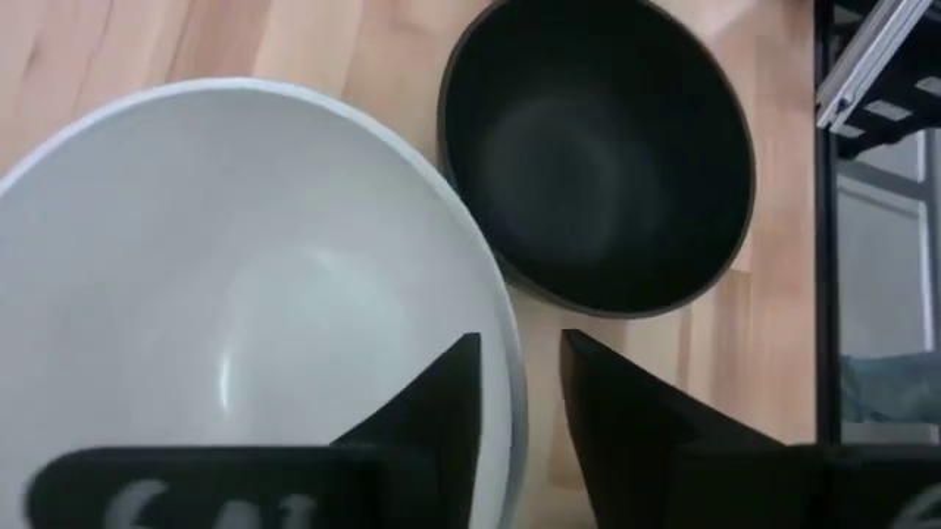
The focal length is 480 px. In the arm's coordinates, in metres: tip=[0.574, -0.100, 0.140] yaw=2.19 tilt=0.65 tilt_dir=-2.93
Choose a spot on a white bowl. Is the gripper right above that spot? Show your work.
White bowl: pixel (250, 271)
Spot straight below the gripper: (503, 355)
Offset right in the image ≈ -0.071 m
Offset up in the image ≈ 0.032 m
Image right, in the arm's axes = (cos(yaw), sin(yaw)) = (cos(2.19), sin(2.19)) = (-0.580, 0.814)
Image up, in the arm's axes = (-sin(yaw), cos(yaw)) = (-0.814, -0.580)
Move = offset right × image right + offset up × image up = -0.071 × (-0.580, 0.814) + 0.032 × (-0.814, -0.580) = (0.015, -0.076) m
Target = tip + move = (0.574, -0.100) + (0.015, -0.076) = (0.589, -0.176) m
Distance to move = √(0.015² + (-0.076)²) = 0.077 m
Lined up (within 0.02 m)? 0.077 ≥ 0.02, so no
